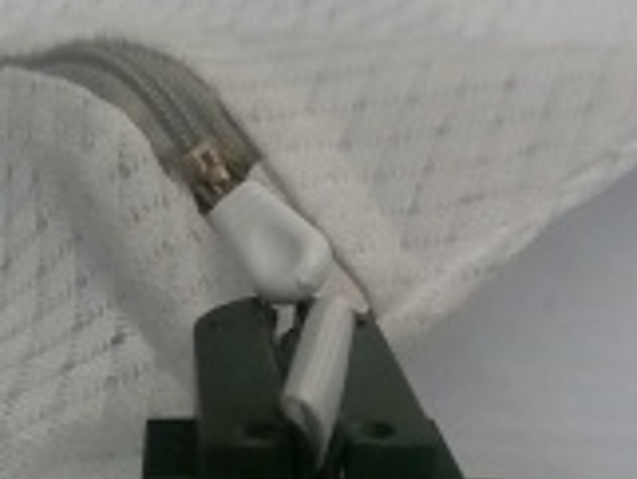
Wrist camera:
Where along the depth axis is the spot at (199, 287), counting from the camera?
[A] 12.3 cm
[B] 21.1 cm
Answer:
[A]
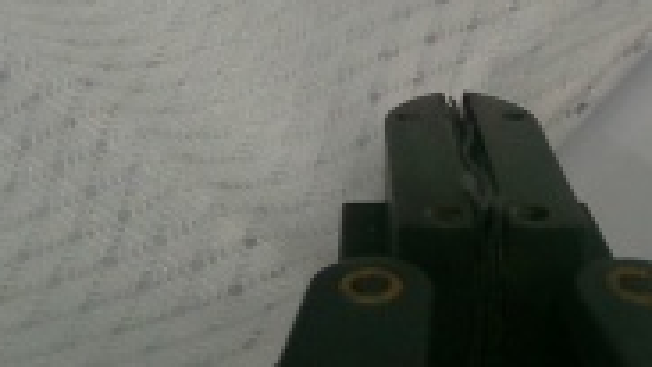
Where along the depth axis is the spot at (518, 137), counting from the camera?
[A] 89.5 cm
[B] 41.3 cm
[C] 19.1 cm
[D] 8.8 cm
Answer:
[D]
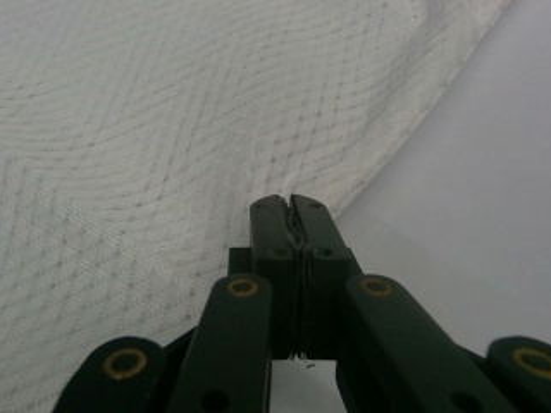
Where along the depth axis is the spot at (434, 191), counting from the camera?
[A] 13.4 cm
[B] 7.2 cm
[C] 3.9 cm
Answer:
[A]
